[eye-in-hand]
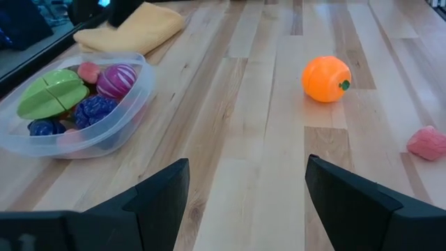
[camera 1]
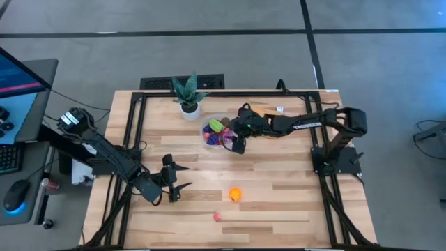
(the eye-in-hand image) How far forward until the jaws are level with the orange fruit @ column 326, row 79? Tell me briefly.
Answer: Approximately 17 centimeters.
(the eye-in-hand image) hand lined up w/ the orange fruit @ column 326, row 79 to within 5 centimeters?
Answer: no
